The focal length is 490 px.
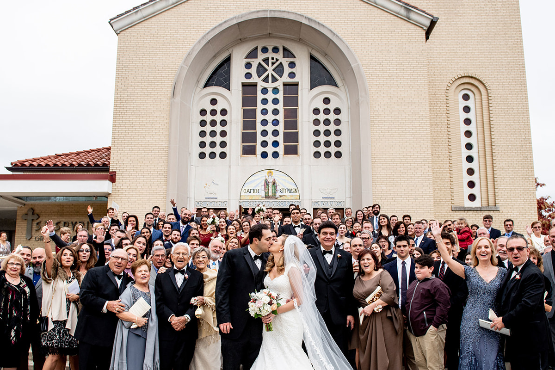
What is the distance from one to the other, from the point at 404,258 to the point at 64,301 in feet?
15.2

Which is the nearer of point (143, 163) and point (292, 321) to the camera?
point (292, 321)

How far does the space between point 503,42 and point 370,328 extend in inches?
574

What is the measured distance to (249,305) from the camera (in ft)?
17.6

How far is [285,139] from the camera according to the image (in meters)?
16.1

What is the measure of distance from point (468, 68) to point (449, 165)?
3.67 m

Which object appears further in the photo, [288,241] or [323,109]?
[323,109]

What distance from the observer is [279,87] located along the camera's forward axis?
53.8ft

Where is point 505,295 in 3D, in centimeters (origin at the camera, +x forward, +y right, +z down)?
(525, 248, 121)

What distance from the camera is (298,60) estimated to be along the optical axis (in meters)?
16.6

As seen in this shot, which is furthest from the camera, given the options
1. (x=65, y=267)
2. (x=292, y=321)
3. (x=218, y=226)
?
(x=218, y=226)

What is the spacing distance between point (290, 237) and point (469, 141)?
507 inches

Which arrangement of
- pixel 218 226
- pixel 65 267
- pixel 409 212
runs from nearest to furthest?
1. pixel 65 267
2. pixel 218 226
3. pixel 409 212

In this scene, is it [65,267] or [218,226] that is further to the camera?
[218,226]

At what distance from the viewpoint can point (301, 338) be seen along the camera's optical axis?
5408 millimetres

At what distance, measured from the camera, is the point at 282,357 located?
5262mm

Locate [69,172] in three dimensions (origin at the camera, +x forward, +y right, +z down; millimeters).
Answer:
(14851, -6337, -368)

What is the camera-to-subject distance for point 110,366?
5.70 metres

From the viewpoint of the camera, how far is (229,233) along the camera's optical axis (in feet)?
32.7

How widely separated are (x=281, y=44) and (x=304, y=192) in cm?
518

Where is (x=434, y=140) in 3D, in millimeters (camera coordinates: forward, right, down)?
(16185, 5226, -1459)

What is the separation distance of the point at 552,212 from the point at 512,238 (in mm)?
26816

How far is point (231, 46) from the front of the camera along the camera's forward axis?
16592 mm
